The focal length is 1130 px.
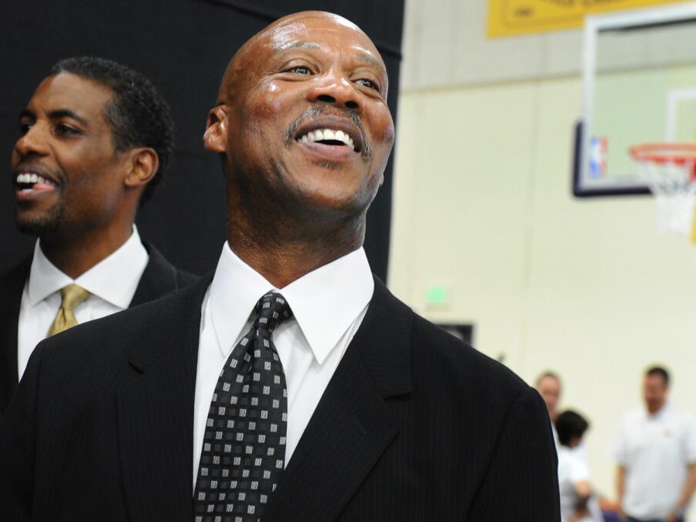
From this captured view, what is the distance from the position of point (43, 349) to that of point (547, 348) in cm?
916

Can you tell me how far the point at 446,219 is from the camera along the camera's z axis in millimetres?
11236

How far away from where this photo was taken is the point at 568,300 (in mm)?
10403

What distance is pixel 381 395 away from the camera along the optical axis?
149cm

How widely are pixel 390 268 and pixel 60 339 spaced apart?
987cm

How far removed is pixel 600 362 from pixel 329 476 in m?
9.07

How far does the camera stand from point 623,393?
1001cm

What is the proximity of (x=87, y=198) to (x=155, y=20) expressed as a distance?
598mm

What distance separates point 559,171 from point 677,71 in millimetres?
2972

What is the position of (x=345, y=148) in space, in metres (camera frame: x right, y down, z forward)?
(0.00, -0.16, 1.60)

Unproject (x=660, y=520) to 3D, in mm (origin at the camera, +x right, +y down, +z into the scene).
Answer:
(2093, 1734, 7582)

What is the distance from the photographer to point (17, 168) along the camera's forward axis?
2.08 metres

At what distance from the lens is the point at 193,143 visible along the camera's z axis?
8.29ft

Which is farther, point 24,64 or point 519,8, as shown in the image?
point 519,8

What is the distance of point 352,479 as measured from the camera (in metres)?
1.40

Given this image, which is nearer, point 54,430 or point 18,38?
point 54,430

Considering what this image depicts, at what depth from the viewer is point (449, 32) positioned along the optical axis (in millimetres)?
11377

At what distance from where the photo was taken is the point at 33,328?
2063mm

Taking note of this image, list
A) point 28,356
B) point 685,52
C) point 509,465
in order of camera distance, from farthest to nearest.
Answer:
1. point 685,52
2. point 28,356
3. point 509,465

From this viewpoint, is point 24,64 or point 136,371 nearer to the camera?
point 136,371

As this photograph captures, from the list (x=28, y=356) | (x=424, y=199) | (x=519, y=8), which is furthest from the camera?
(x=424, y=199)

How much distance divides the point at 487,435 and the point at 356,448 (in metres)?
0.18

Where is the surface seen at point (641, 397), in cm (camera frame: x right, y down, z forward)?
(257, 120, 991)
